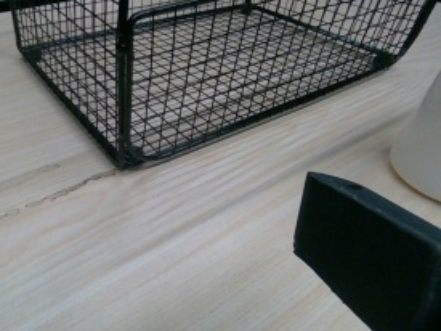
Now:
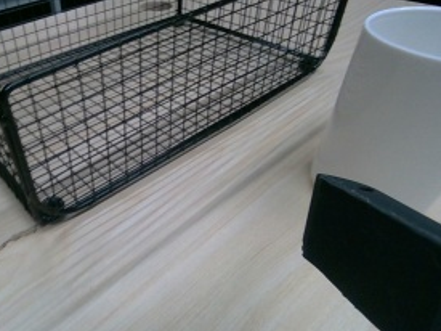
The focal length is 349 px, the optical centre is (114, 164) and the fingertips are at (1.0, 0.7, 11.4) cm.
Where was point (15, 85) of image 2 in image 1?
[142, 15]
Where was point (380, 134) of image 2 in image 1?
out of view
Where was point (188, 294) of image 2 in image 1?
[267, 246]
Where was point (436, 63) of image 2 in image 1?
out of view
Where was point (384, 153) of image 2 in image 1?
out of view
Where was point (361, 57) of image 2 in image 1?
out of view
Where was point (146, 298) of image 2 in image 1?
[226, 243]
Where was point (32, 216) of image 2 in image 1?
[114, 159]
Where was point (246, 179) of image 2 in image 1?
[321, 154]
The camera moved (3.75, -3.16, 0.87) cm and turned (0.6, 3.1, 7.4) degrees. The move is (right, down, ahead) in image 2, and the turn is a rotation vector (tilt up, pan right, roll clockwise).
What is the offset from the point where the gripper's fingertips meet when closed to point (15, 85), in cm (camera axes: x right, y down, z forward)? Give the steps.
Same point in image 1: (142, 15)
Lens distortion: small
Without the rotation = (142, 15) rotated by (-0.6, -3.1, -7.4) degrees = (104, 18)
Parallax in x = 104 - 15 = 89 px
Pixels from centre = 104 - 114 = -10 px
Depth = (focal length × move right - pixels from centre × move ahead) / parallax = (349 × 3.75 - (-10) × 0.87) / 89 = (1308.75 - (-8.7)) / 89 = 1317.45 / 89 = 14.8 cm
Right of the camera = (x - centre x) × depth / focal length = (15 - 114) × 14.8 / 349 = -4.2 cm
Down from the camera = (y - centre y) × depth / focal length = (85 - 164) × 14.8 / 349 = -3.4 cm
From the fingertips = (right, down, depth) - fingertips = (-4.2, -3.4, 14.8) - (1.0, 0.7, 11.4) = (-5.2, -4.1, 3.4) cm
Between the fingers? no
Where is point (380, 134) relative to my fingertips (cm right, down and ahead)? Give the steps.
Same point in image 1: out of view, so can't triangulate
Estimated depth ≈ 17.0 cm
Right of the camera = (x - centre x) × depth / focal length = (380 - 114) × 17.0 / 349 = 13.0 cm
Down from the camera = (y - centre y) × depth / focal length = (134 - 164) × 17.0 / 349 = -1.5 cm
From the fingertips = (right, down, depth) - fingertips = (13.0, -1.5, 17.0) - (1.0, 0.7, 11.4) = (12.0, -2.2, 5.6) cm
Between the fingers? no
